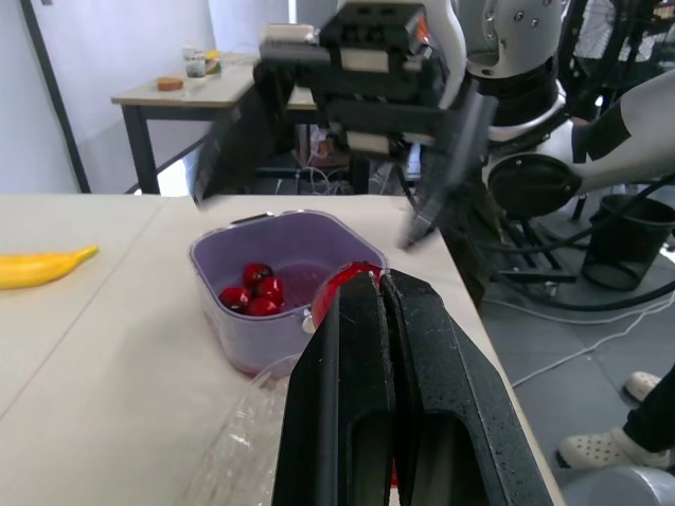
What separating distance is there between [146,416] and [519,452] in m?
0.316

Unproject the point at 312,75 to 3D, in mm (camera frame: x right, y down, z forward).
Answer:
(-10, -70, 163)

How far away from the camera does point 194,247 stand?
14.58 inches

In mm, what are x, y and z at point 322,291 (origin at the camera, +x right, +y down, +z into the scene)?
(-4, 11, 119)

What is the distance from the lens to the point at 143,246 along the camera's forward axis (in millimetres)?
513

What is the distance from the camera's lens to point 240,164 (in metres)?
0.167

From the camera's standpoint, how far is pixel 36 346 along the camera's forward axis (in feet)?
1.209

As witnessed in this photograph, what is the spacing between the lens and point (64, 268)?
0.455 meters

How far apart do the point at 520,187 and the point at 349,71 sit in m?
0.205

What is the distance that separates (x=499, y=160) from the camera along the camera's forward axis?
30.9cm

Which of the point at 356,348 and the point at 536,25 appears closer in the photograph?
the point at 356,348

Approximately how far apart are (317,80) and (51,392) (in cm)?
32.4

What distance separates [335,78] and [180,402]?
0.267 meters

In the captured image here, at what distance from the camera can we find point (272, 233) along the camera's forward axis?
1.422 ft

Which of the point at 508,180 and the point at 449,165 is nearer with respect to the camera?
the point at 449,165

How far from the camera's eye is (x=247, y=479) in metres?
0.261

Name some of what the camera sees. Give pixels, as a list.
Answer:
- cherry (340, 283)

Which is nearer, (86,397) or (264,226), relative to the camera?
(86,397)
